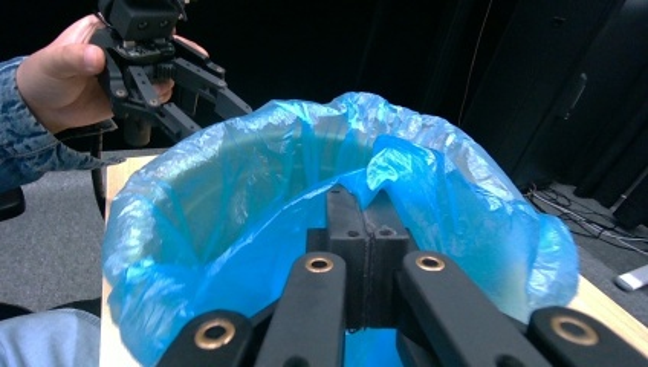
Query: Please verify whether the lens is less than 260 cm from the spot at pixel (359,74). (yes/no)
Result: yes
Query: Roughly how far is the spot at pixel (352,54) from the spot at pixel (109,326) in the actual scene?
Result: roughly 140.5 cm
Query: Do you think the spot at pixel (109,326) or the spot at pixel (352,54) is closer to the camera?
Result: the spot at pixel (109,326)
Query: Could you estimate how far the spot at pixel (25,32) is from the camera?
Result: roughly 101.2 cm
